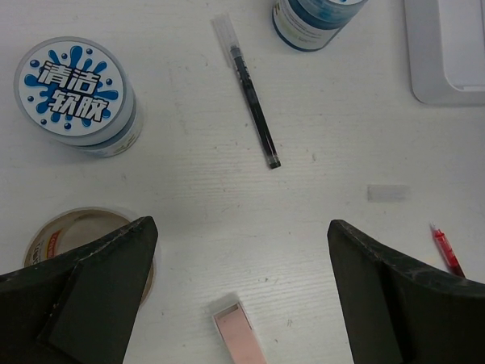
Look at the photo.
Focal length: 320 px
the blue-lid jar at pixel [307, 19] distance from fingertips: 18.8 cm
